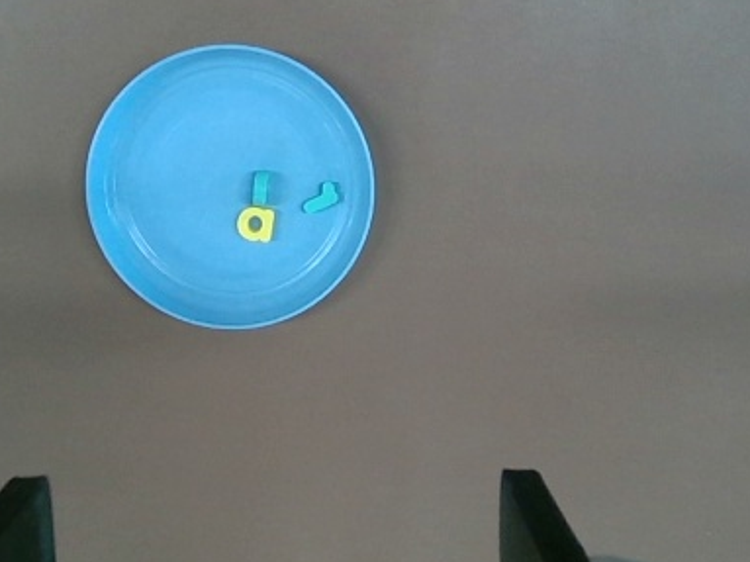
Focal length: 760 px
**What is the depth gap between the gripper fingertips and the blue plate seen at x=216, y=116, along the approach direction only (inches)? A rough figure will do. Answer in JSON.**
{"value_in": 15}

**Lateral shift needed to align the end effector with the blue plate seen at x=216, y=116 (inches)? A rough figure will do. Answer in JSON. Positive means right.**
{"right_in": -3}

